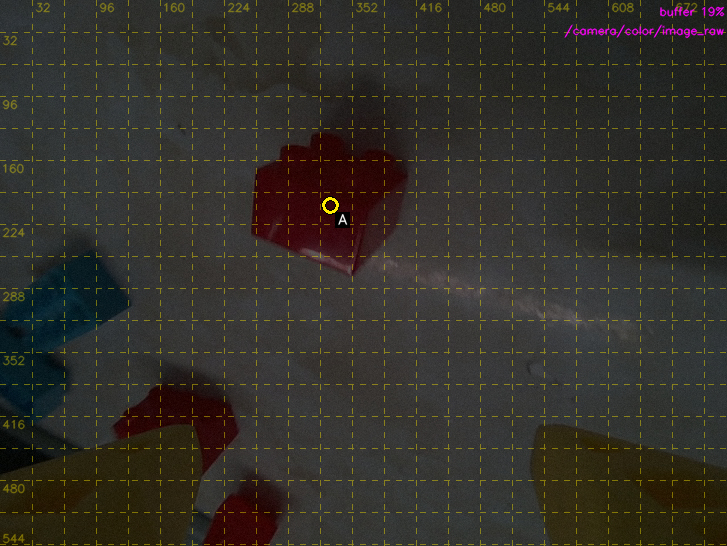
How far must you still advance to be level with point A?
about 3.6 cm
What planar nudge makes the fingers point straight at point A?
left by 0.9 cm; up by 4.1 cm
